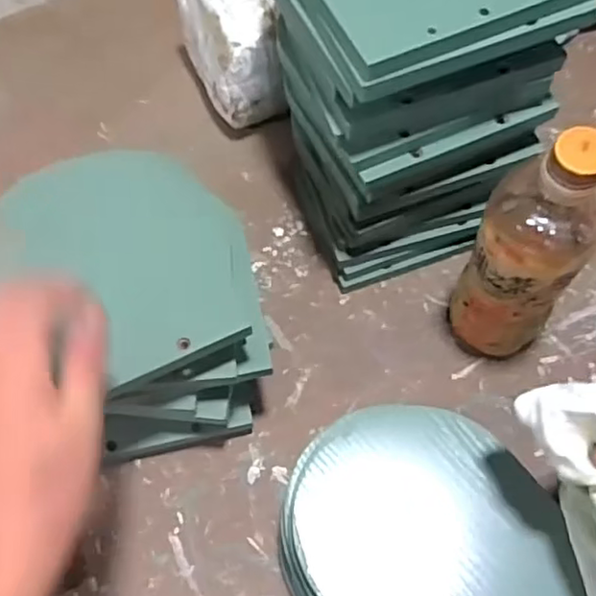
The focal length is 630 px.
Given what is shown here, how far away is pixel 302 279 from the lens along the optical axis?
1.822ft

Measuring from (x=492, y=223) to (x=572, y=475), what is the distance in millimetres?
163

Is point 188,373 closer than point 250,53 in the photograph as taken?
Yes

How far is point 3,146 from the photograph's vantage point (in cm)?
62.9

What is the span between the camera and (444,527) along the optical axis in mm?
368

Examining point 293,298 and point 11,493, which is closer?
point 11,493

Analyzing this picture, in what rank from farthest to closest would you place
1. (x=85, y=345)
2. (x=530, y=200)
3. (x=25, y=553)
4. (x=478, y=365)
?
(x=478, y=365), (x=530, y=200), (x=85, y=345), (x=25, y=553)

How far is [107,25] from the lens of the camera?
2.295ft

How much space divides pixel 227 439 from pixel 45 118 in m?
0.386

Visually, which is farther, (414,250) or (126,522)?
(414,250)

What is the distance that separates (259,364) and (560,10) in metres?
0.272

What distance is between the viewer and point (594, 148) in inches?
13.70

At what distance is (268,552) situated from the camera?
43.5 centimetres

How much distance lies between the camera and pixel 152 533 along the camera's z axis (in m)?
0.444

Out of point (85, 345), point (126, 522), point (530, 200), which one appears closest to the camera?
point (85, 345)

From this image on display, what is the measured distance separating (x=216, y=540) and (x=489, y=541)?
194 mm

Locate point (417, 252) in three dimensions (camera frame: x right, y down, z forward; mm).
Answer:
(100, -35, 543)

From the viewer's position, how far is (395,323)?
53.2 cm

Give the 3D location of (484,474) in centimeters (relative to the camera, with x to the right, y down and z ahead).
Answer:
(11.3, 10.8, 37.7)

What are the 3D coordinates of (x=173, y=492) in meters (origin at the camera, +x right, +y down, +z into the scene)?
(-0.095, 0.149, 0.461)

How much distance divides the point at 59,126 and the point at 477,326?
1.474 feet

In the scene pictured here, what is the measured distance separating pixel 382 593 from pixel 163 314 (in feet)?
0.724

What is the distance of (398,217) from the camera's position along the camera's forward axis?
1.628 ft
